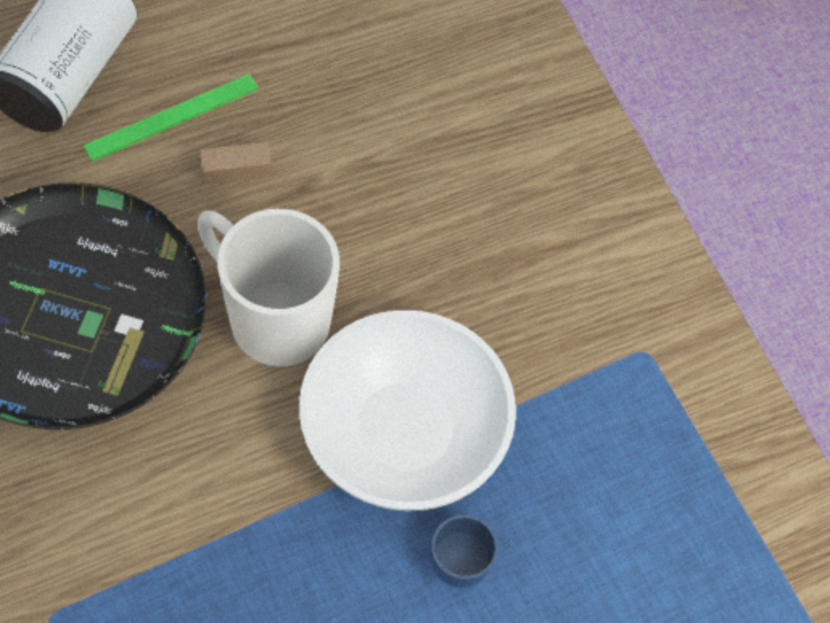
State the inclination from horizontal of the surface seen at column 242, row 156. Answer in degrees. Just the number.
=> 1
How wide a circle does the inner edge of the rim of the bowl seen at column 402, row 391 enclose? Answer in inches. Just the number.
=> 6
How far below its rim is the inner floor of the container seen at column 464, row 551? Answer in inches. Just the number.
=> 1
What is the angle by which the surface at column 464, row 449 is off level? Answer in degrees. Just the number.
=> 29
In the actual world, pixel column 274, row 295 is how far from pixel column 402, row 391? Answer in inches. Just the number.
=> 5
